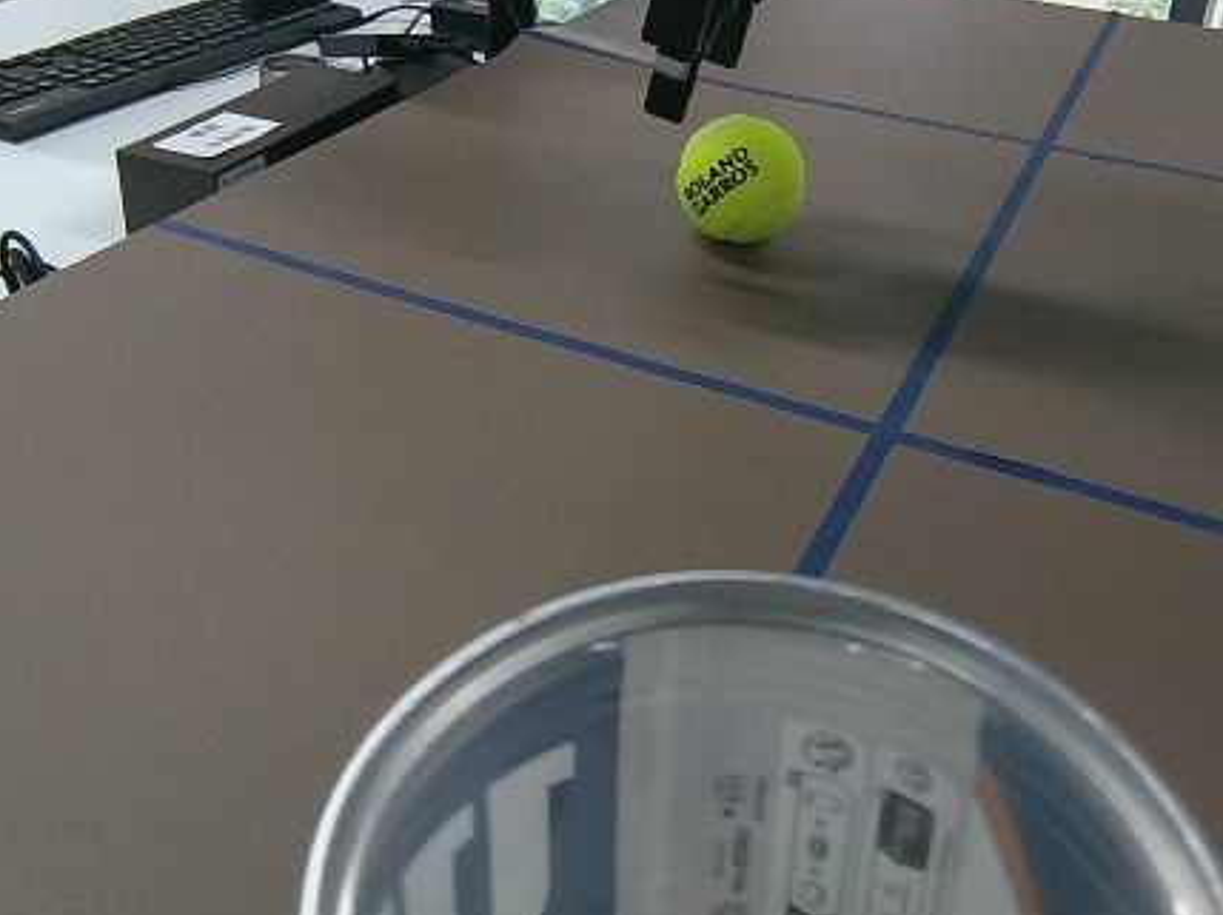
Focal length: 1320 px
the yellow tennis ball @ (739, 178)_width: 0.066 m
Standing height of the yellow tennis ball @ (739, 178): 0.063 m
